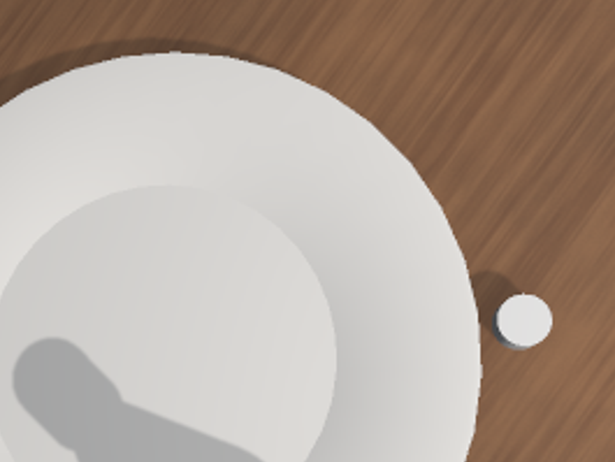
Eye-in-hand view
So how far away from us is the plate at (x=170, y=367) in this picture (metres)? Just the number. 0.346
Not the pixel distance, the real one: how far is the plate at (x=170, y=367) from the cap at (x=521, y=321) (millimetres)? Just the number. 138
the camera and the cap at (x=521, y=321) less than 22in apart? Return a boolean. True
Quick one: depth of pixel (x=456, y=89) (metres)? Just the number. 0.376
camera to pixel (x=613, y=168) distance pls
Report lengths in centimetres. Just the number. 36.6
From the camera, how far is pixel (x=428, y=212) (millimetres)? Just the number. 349
